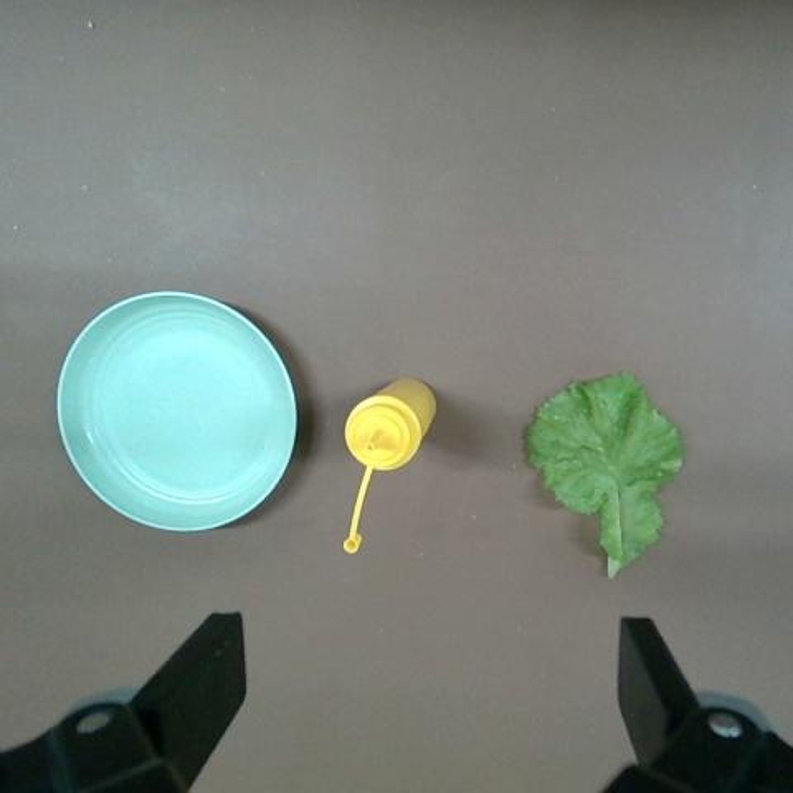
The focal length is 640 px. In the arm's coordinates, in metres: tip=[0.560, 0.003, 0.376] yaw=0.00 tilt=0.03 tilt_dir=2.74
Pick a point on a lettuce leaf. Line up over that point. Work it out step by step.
Lettuce leaf: pixel (605, 450)
Where the gripper would land: (477, 423)
Error right in the picture ≈ 0.106 m
Error up in the picture ≈ -0.023 m
Picture right, in the arm's axes = (cos(yaw), sin(yaw)) = (cos(0.00), sin(0.00)) = (1.000, 0.000)
Picture up, in the arm's axes = (-sin(yaw), cos(yaw)) = (0.000, 1.000)
Move = error right · picture right + error up · picture up = 0.106 · (1.000, 0.000) + (-0.023) · (0.000, 1.000) = (0.106, -0.023) m
Target = tip + move = (0.560, 0.003) + (0.106, -0.023) = (0.666, -0.020) m
Length of the move = √(0.106² + (-0.023)²) = 0.108 m
Lined up before moving (within 0.02 m)? 0.108 ≥ 0.02, so no
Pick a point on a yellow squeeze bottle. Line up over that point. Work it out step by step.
Yellow squeeze bottle: pixel (385, 430)
Where the gripper would land: (477, 423)
Error right in the picture ≈ -0.051 m
Error up in the picture ≈ 0.018 m
Picture right, in the arm's axes = (cos(yaw), sin(yaw)) = (cos(0.00), sin(0.00)) = (1.000, 0.000)
Picture up, in the arm's axes = (-sin(yaw), cos(yaw)) = (0.000, 1.000)
Move = error right · picture right + error up · picture up = -0.051 · (1.000, 0.000) + 0.018 · (0.000, 1.000) = (-0.051, 0.018) m
Target = tip + move = (0.560, 0.003) + (-0.051, 0.018) = (0.509, 0.021) m
Length of the move = √((-0.051)² + 0.018²) = 0.054 m
Lined up before moving (within 0.02 m)? 0.054 ≥ 0.02, so no
